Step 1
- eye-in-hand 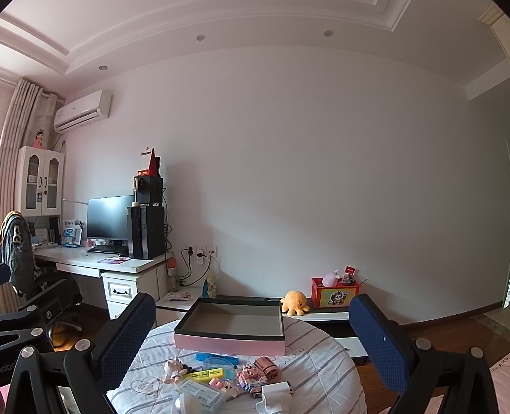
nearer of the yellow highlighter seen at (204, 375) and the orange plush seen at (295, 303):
The yellow highlighter.
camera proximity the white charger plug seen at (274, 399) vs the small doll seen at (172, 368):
The white charger plug.
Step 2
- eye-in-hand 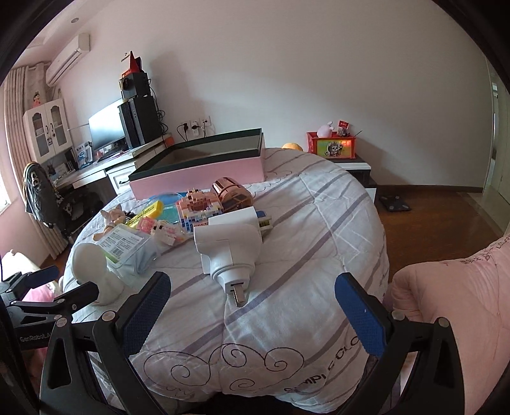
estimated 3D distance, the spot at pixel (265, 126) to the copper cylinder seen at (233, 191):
132 cm.
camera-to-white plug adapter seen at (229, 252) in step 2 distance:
15 cm.
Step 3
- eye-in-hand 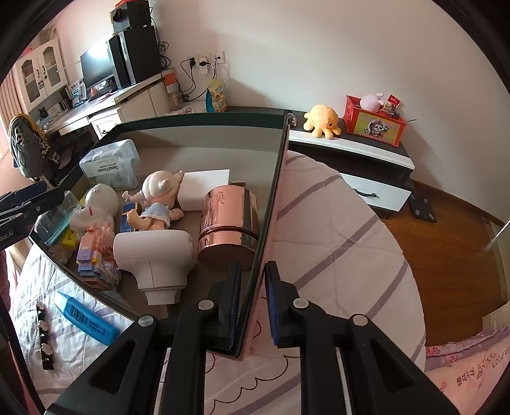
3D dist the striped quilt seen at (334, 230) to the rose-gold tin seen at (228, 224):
10 cm.
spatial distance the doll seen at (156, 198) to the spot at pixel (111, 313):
12 cm.
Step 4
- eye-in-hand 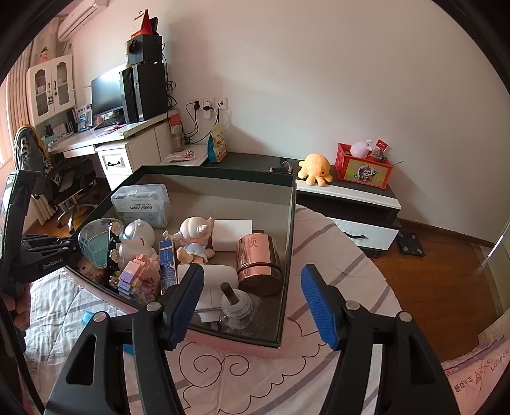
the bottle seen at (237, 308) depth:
14 cm.
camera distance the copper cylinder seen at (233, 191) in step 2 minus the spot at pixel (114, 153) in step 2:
-110 cm.
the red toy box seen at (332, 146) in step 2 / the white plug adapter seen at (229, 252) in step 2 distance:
130 cm.
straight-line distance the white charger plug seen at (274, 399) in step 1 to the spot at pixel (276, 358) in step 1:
20 cm.
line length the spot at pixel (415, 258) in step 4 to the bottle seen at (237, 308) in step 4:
155 cm.
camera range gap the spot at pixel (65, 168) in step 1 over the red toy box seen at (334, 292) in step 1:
48 cm.
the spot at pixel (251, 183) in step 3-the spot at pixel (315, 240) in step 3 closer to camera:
The spot at pixel (315, 240) in step 3.
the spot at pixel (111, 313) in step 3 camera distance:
13 cm.
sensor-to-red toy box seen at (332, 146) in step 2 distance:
120 cm.
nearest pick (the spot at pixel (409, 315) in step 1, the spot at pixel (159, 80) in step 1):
The spot at pixel (409, 315) in step 1.
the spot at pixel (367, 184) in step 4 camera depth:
100 cm.
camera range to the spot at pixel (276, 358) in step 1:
47 cm.
